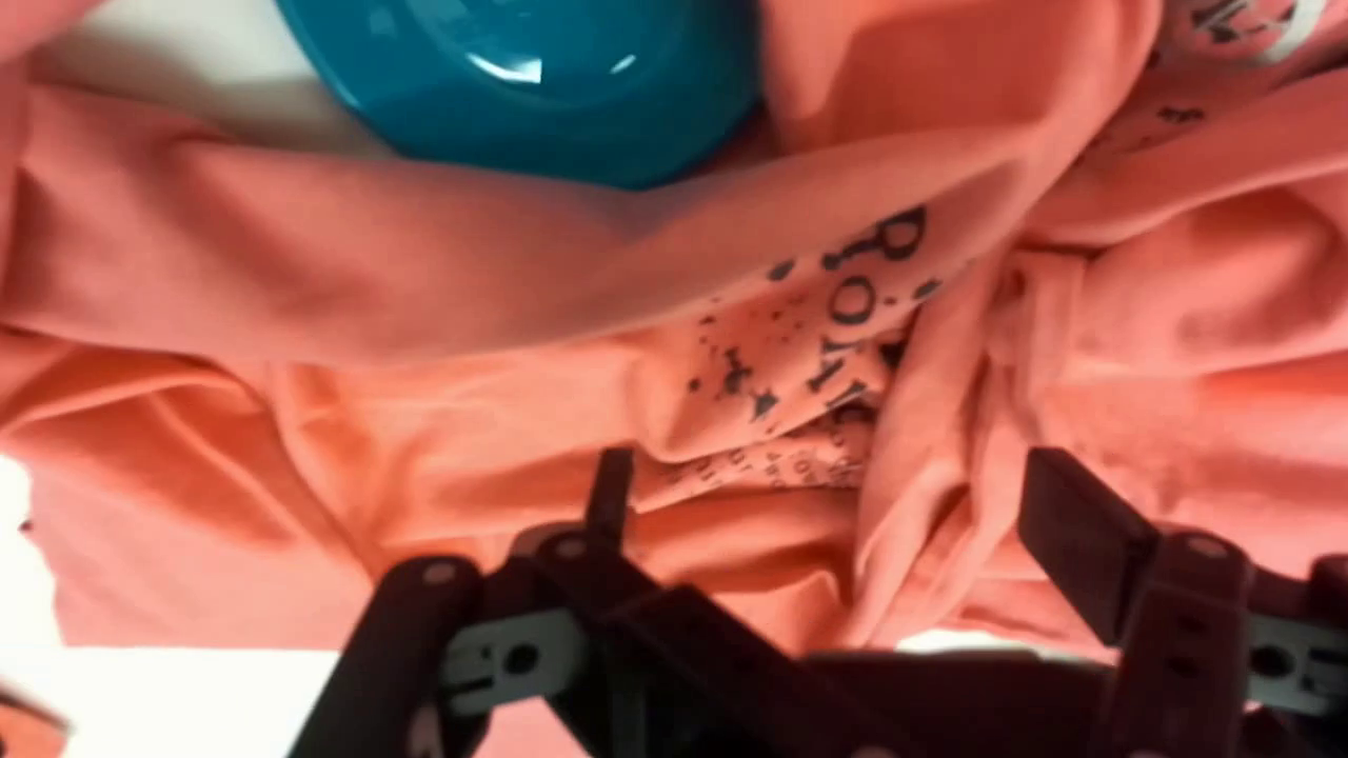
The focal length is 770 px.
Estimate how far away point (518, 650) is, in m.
0.114
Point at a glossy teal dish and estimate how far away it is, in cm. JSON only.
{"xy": [592, 91], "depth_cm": 15.9}
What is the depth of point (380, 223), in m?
0.156
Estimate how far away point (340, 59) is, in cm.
15.1
